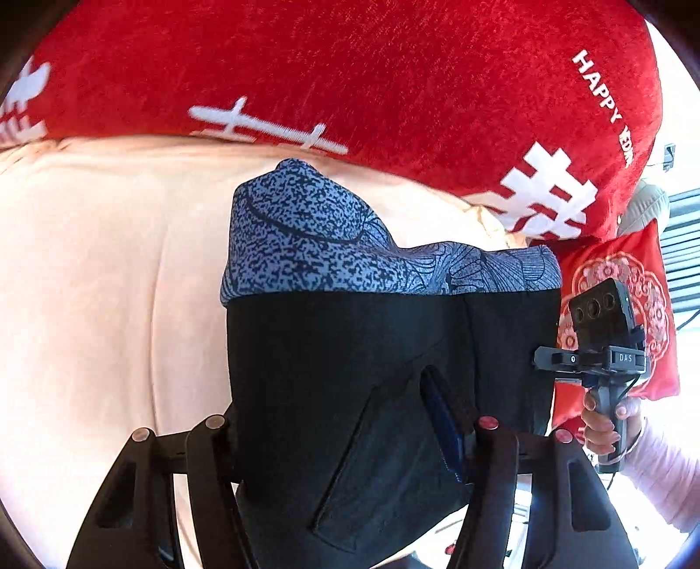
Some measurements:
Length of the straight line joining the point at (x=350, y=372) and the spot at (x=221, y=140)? 25.0 cm.
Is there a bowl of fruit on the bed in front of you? No, there is no bowl of fruit in view.
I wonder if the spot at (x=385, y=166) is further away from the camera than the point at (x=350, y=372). Yes.
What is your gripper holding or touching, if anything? The black fabric, it seems
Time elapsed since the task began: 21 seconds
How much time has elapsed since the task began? 21 seconds
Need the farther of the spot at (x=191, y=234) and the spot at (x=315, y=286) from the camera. The spot at (x=191, y=234).
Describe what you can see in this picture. A folded black garment with a blue patterned section lies on a peach sheet below a red blanket with white designs, while a hand at the right holds another gripper device.
